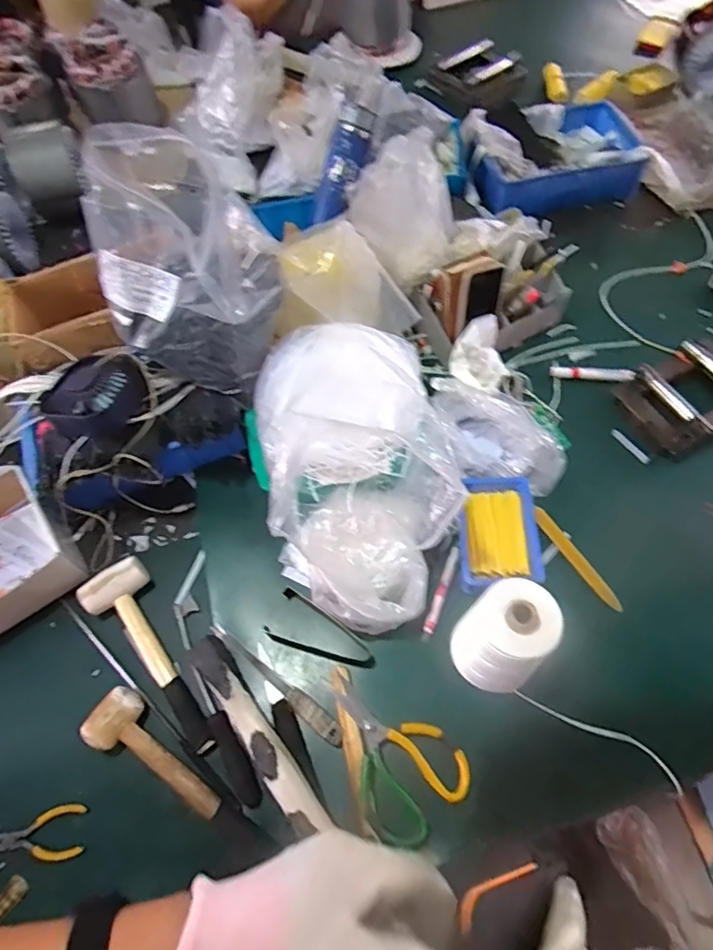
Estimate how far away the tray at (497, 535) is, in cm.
71.0
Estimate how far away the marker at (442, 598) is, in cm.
69.7
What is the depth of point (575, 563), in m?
0.71
